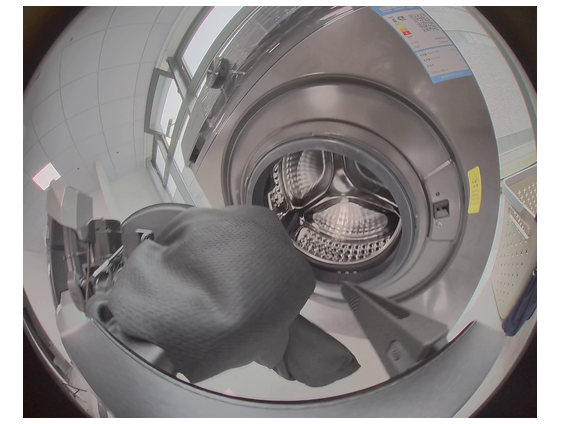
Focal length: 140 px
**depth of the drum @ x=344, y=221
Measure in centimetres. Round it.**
50

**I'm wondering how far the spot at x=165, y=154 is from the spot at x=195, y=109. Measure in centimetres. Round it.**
290

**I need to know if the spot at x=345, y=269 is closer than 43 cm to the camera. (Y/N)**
Y

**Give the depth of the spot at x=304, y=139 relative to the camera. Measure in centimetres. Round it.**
16

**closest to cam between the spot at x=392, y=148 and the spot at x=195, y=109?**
spot at x=392, y=148

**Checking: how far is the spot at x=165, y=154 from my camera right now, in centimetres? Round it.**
210

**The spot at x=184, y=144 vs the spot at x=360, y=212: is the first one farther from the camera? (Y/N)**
N

